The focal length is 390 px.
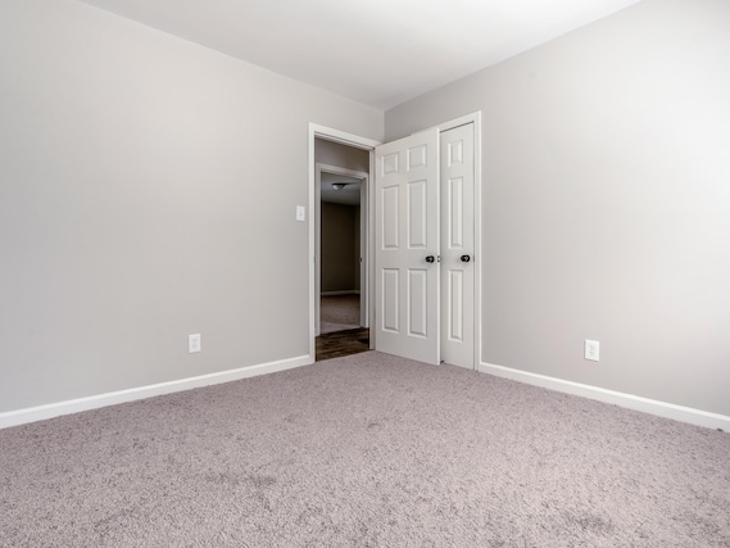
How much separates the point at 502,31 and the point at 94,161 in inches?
109

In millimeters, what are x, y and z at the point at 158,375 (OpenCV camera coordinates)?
(-1408, 690, 2639)

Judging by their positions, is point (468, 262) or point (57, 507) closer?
point (57, 507)

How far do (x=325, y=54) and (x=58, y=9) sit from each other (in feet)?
5.35

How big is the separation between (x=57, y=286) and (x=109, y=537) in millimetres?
1607

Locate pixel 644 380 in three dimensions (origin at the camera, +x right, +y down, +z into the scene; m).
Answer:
(1.69, 0.64, 2.36)

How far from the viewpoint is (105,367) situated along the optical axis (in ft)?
7.94

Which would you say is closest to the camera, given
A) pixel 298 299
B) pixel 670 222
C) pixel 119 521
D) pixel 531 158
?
pixel 119 521

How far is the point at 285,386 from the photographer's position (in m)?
2.81

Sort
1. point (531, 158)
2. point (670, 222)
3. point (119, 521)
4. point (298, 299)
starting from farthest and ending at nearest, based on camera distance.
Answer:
point (298, 299)
point (531, 158)
point (670, 222)
point (119, 521)

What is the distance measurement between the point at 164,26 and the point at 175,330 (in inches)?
80.4

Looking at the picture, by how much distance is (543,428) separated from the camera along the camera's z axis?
2.09 m

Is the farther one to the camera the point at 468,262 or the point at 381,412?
the point at 468,262

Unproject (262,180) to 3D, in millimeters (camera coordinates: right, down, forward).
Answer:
(-836, -761, 3154)

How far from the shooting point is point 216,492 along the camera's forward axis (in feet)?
4.89

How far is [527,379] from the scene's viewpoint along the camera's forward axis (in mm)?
2897

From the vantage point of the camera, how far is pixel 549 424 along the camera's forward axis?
215 cm

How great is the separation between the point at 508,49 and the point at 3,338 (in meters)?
3.70

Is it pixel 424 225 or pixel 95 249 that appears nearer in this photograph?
pixel 95 249

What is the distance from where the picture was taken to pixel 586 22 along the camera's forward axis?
2.54 meters

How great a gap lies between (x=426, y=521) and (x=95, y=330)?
7.23 ft

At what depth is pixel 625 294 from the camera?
2.43m

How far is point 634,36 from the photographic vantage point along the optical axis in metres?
2.35
